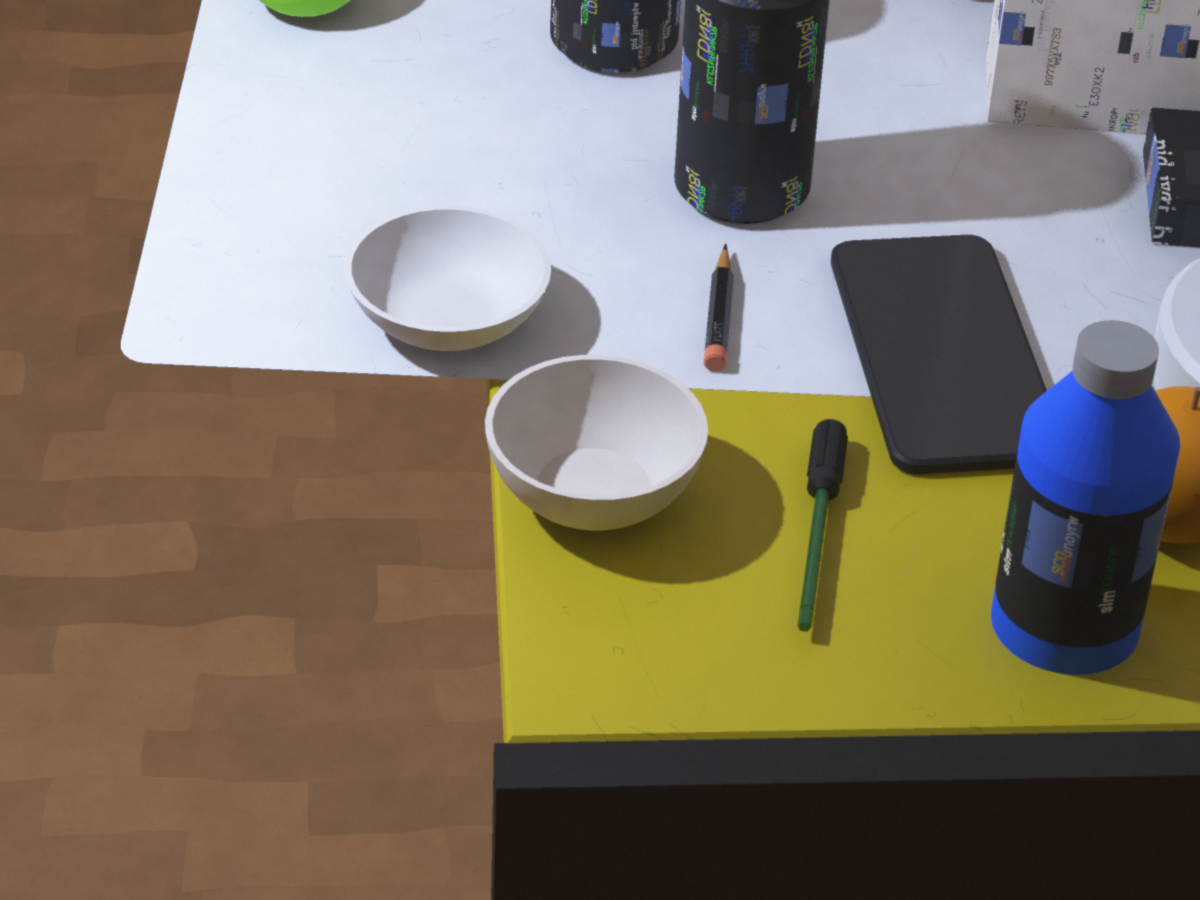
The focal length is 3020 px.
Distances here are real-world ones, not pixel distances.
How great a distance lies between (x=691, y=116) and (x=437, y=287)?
0.459 feet

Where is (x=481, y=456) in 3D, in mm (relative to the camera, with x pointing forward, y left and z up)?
(2605, 102, -6)

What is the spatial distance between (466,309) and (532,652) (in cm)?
21.1

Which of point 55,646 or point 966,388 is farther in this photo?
point 55,646

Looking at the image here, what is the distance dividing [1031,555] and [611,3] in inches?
16.68

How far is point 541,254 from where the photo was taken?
4.342 ft

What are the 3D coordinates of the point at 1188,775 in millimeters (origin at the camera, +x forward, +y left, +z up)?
(987, -192, -106)

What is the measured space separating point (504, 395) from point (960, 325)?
22.0 centimetres

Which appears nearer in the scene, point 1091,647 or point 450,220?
point 1091,647

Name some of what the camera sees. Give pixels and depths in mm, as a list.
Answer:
- screwdriver [822, 491]: 1240 mm
- phone [939, 349]: 1316 mm

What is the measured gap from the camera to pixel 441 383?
2.678 m

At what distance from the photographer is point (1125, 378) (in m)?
1.100

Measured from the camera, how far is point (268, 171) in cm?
141.1

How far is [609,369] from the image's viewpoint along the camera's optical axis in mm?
1259

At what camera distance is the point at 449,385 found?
267.6cm

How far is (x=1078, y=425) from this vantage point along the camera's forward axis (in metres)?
1.115

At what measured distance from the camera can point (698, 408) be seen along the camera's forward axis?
123.6cm

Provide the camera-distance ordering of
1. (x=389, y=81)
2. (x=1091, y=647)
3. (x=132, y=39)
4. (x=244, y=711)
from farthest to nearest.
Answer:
(x=132, y=39), (x=244, y=711), (x=389, y=81), (x=1091, y=647)
